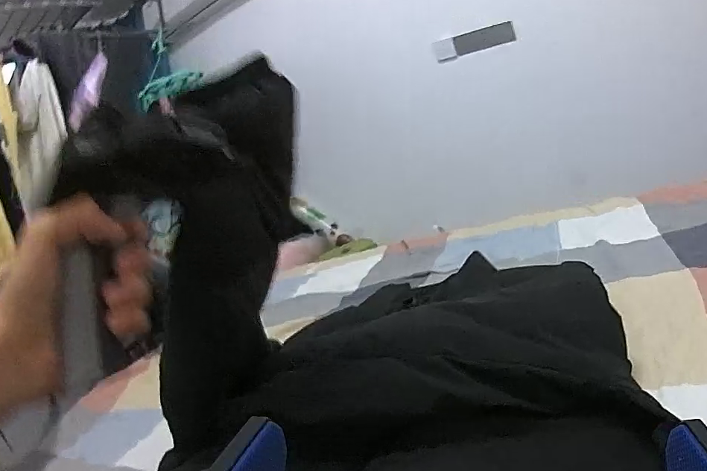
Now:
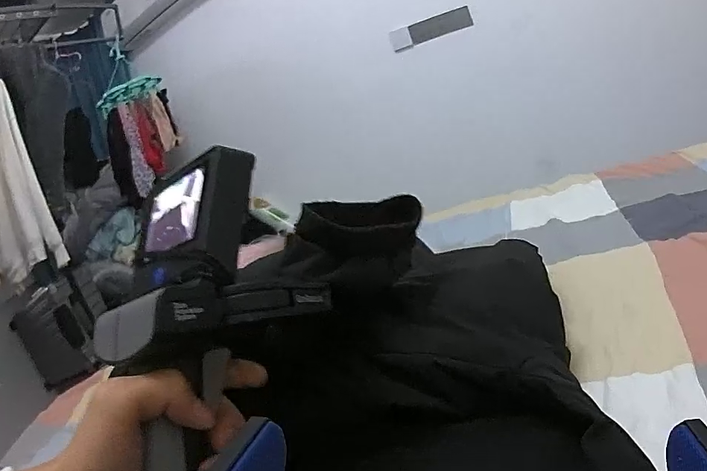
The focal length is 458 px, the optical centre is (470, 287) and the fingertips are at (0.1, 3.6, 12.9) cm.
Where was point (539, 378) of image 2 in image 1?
[619, 386]
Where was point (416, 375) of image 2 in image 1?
[508, 379]
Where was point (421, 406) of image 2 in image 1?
[511, 406]
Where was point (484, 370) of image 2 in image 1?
[568, 377]
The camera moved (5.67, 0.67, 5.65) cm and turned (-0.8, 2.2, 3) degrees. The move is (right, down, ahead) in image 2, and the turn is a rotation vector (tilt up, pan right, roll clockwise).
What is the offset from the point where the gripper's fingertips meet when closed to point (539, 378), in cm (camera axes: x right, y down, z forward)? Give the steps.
In image 1: (619, 386)
Lens distortion: too large to triangulate
Estimated depth: about 28.4 cm
Right of the camera: about 4.3 cm
Down from the camera: about 5.8 cm
From the fingertips = (right, down, depth) - fingertips = (4.3, 5.8, 28.4) - (0.1, 3.6, 12.9) = (4.2, 2.2, 15.5) cm
Between the fingers? no
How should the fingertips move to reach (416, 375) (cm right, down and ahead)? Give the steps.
In image 1: (508, 379)
Lens distortion: small
Without the rotation = (508, 379) rotated by (0.8, -2.2, -3) degrees = (495, 370)
Parallax in x = 495 - 416 = 79 px
Pixels from centre = 495 - 470 = 25 px
Depth = (focal length * move right - pixels from centre * move ahead) / parallax = (458 * 5.67 - 25 * 5.65) / 79 = (2596.86 - 141.25) / 79 = 2455.61 / 79 = 31.1 cm
Right of the camera: about -3.8 cm
Down from the camera: about 6.1 cm
From the fingertips = (right, down, depth) - fingertips = (-3.8, 6.1, 31.1) - (0.1, 3.6, 12.9) = (-3.9, 2.5, 18.2) cm
Between the fingers? no
